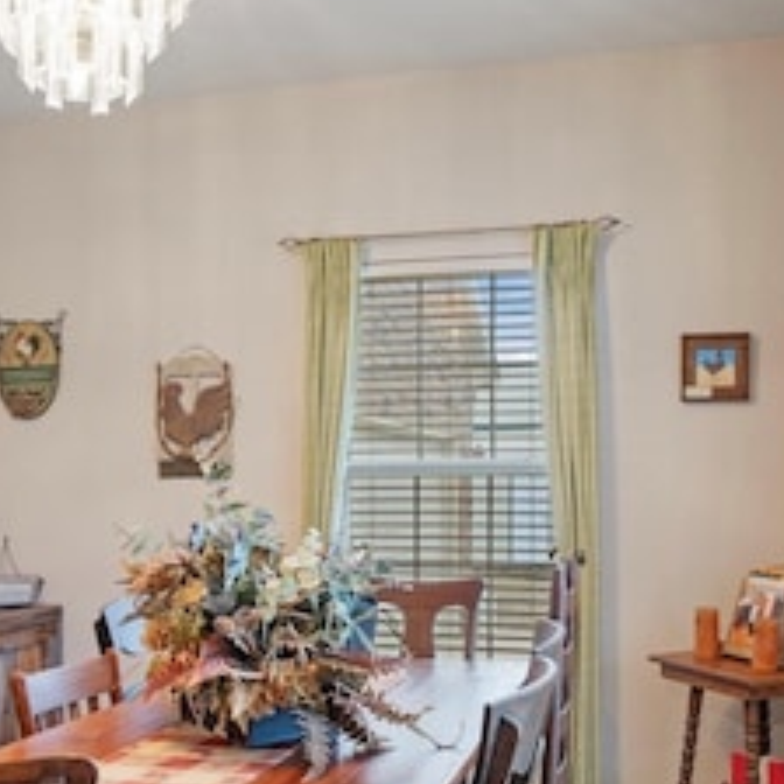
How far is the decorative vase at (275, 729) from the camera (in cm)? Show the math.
Opposite edges: (237, 739), (305, 728)
True size ≈ 14.2 cm
Apparent size = √((305 - 237)² + (739 - 728)²) = 69 px
Focal length ≈ 1070 px
Depth = focal length · true size / apparent size = 1070 · 14.2 / 69 = 220.2 cm
